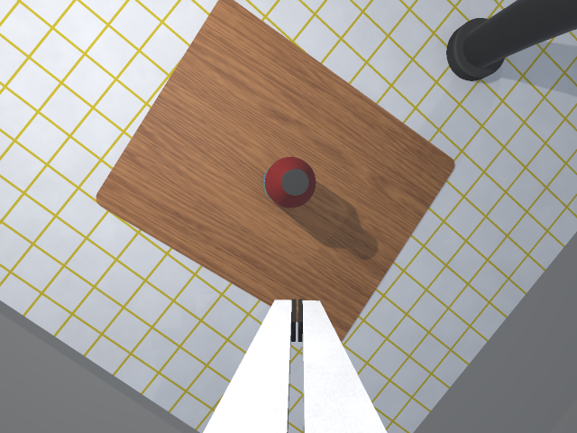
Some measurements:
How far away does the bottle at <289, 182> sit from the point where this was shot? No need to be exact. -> Approx. 385 mm.
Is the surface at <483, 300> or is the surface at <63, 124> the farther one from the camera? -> The surface at <483, 300>.
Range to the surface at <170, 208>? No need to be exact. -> Approx. 527 mm.
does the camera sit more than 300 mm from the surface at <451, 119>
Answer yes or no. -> Yes.
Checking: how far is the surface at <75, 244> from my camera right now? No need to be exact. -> Approx. 519 mm.
